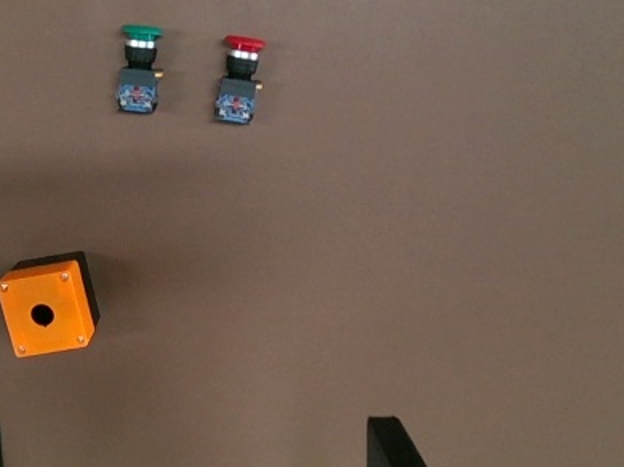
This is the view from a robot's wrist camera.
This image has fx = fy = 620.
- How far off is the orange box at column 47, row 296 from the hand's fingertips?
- 445 mm
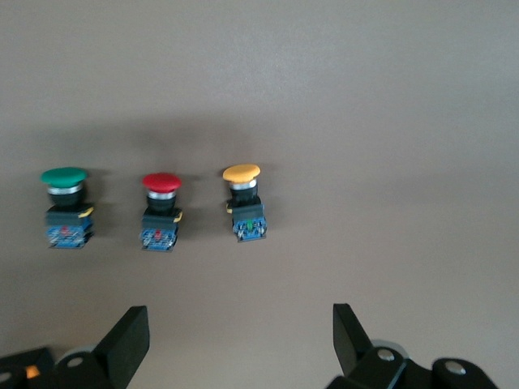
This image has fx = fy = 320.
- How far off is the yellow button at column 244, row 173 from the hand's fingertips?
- 181 mm
